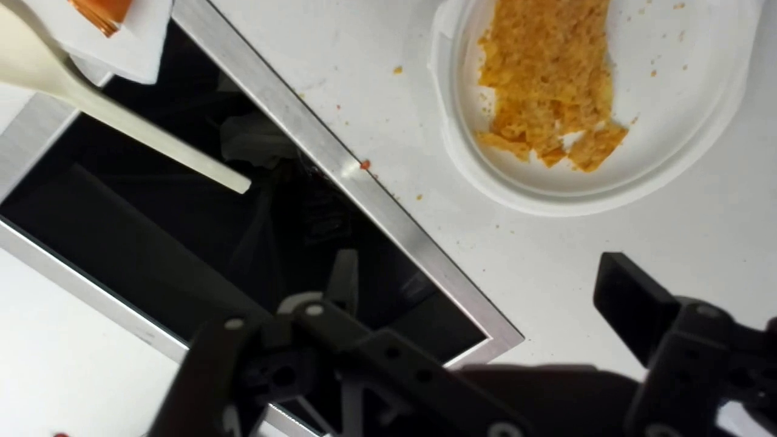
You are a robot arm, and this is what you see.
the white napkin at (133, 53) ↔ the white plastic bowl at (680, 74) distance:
0.259 meters
